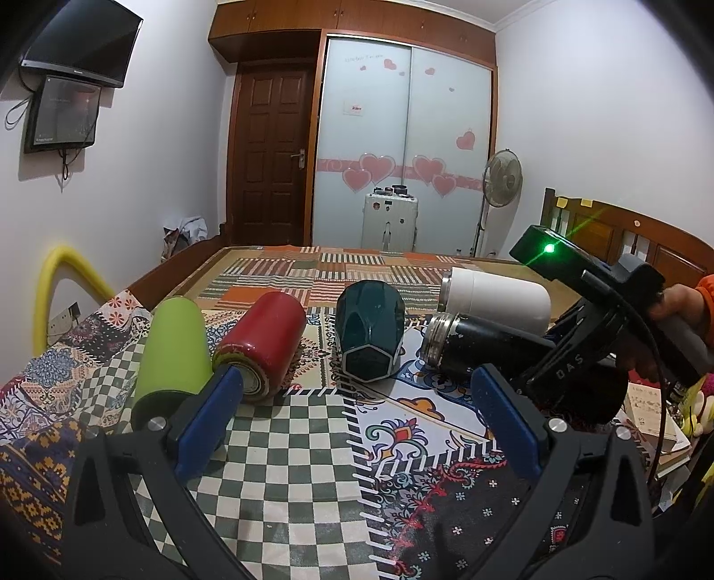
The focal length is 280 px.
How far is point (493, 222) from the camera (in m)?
2.09
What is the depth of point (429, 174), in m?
2.06
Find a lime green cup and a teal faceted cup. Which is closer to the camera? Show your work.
Lime green cup: pixel (172, 353), depth ≈ 15.8 cm
Teal faceted cup: pixel (368, 335), depth ≈ 22.4 cm
Compare the depths: 15.8 < 22.4
Closer: lime green cup
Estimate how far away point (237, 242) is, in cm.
272.7
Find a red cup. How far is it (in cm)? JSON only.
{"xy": [261, 344], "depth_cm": 19.8}
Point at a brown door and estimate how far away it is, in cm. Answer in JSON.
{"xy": [270, 151], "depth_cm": 240.9}
